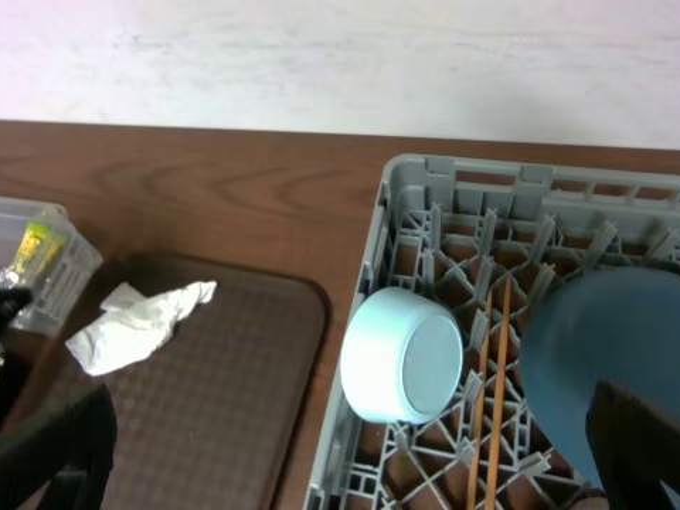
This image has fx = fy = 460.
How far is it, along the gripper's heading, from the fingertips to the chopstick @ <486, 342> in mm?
304

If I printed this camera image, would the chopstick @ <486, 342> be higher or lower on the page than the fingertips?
higher

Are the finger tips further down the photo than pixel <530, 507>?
no

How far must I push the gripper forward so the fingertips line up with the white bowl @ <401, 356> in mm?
216

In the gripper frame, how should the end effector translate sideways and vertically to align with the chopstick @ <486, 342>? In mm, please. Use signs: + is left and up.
[-128, -196]

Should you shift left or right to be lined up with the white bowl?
right

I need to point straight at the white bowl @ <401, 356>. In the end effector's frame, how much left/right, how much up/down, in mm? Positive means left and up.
[-35, -147]

